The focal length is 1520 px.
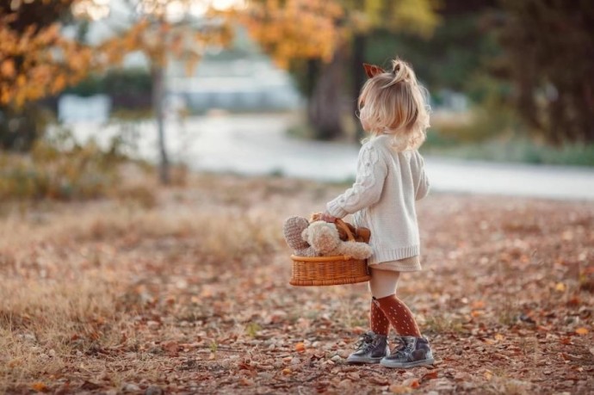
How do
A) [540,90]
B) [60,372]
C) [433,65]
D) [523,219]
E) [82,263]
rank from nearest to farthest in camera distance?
1. [60,372]
2. [82,263]
3. [523,219]
4. [540,90]
5. [433,65]

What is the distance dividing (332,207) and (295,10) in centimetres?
1391

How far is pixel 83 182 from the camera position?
2024 centimetres

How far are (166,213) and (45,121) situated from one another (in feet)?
13.2

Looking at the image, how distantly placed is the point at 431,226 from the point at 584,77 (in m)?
8.66

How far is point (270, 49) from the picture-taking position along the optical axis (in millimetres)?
23553

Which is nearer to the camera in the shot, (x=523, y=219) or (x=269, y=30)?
(x=523, y=219)

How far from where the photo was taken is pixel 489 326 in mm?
9744

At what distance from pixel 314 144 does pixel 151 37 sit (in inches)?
599

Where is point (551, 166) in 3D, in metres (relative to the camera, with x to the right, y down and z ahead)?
(4.24, -0.52, 25.43)

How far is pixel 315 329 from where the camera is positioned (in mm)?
9874

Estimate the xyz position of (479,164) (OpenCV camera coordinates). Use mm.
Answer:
(3200, -572, 26660)

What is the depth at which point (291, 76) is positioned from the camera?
4620 centimetres

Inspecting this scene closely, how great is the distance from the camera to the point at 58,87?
1872 cm

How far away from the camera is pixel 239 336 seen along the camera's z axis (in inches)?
375

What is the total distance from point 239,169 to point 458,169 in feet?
13.4

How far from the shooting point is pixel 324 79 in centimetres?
3739

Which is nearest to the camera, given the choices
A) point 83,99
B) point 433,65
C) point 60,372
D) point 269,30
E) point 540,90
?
point 60,372

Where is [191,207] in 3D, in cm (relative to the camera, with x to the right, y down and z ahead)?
(-133, 13, 1923)

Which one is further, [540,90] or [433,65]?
[433,65]

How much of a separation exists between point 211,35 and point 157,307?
10210 mm

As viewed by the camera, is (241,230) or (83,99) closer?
(241,230)

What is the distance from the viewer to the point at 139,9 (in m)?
18.7
